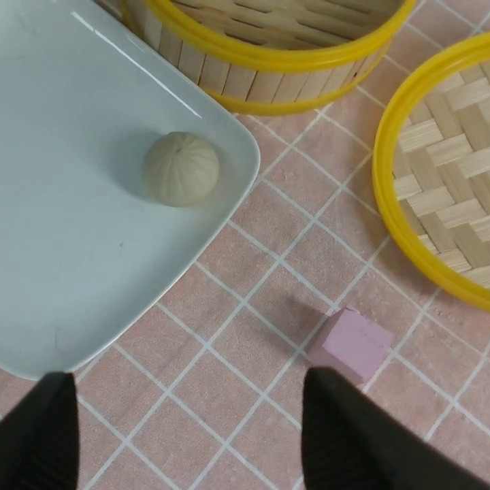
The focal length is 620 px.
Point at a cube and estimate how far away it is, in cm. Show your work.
Position in the image: (351, 346)
Opposite edges: (322, 328), (378, 366)
Size in pixels = √((378 - 322)² + (366 - 328)²) = 68 px
True size ≈ 4.0 cm
Depth = focal length · true size / size in pixels = 620 · 4.0 / 68 = 36.5 cm
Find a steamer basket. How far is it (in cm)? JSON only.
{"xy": [481, 143], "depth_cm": 45.7}
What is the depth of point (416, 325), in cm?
42.2
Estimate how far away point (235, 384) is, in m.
0.400
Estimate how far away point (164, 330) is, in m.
0.408
